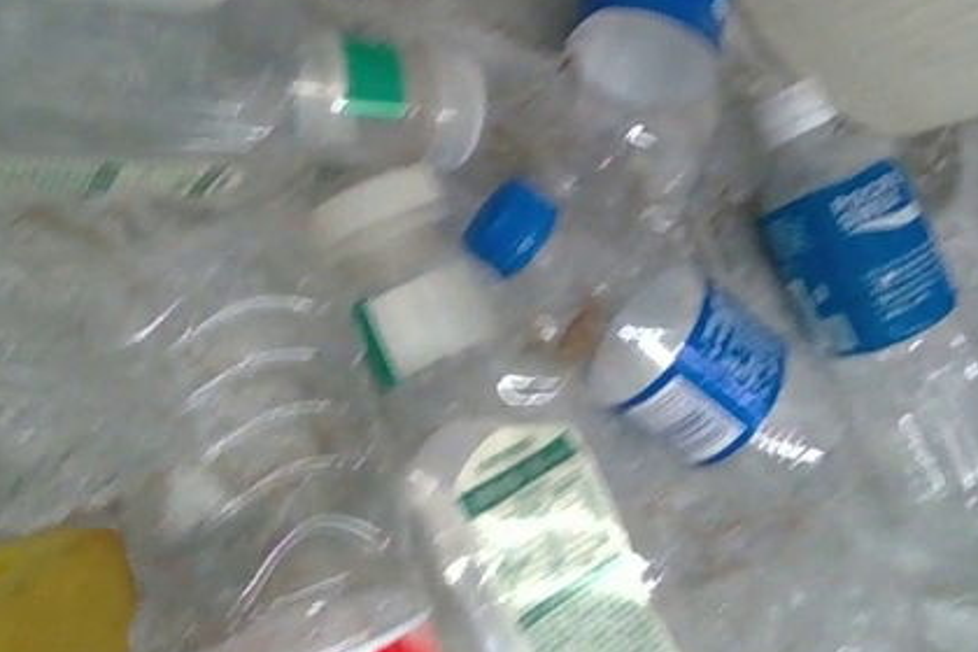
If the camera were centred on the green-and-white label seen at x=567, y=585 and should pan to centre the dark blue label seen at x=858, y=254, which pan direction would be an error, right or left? Left
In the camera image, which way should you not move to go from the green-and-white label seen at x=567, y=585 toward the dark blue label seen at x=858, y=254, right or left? Left
